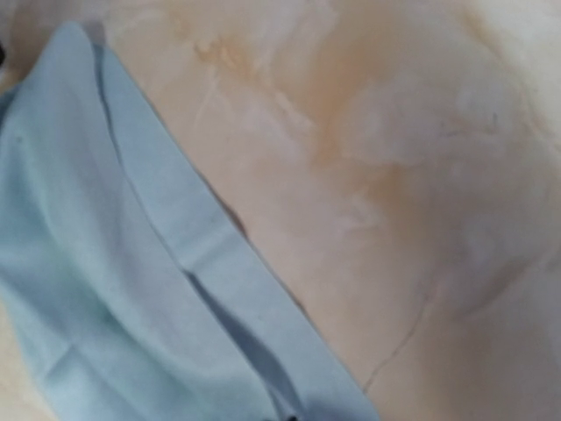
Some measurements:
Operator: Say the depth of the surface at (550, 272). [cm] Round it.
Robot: 11cm
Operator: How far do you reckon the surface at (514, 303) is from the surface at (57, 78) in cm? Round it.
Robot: 13cm
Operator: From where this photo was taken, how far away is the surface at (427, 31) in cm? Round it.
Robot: 12cm
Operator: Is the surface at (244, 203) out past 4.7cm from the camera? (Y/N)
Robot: Y
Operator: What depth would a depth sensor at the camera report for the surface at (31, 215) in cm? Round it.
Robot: 10cm
